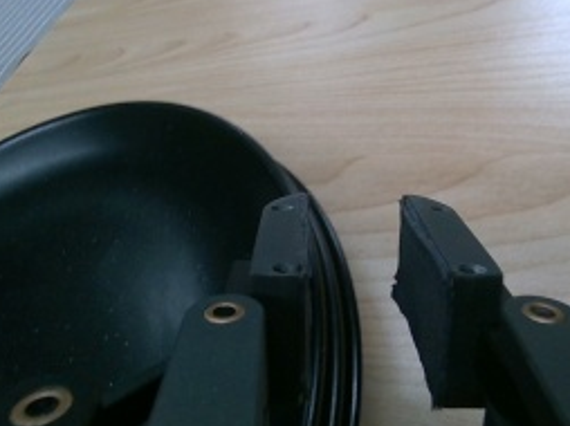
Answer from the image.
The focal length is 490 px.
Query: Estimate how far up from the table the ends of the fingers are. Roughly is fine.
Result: The tips are 52 mm up.
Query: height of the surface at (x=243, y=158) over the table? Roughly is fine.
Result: It's 37 mm up.
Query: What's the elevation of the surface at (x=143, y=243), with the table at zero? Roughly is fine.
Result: Its height is 20 mm.
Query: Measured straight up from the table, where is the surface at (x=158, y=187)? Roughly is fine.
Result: It's 27 mm up.
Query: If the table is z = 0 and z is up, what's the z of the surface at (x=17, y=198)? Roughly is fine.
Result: It's 32 mm up.
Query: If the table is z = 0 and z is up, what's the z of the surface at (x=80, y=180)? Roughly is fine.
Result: Its height is 30 mm.
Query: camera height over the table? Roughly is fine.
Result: It's 144 mm up.
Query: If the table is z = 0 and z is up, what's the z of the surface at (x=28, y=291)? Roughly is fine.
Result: Its height is 19 mm.
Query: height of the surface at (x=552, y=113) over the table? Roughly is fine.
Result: Its height is 0 mm.
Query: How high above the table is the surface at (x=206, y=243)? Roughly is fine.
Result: Its height is 22 mm.
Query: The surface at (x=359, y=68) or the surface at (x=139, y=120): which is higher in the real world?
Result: It's the surface at (x=139, y=120).
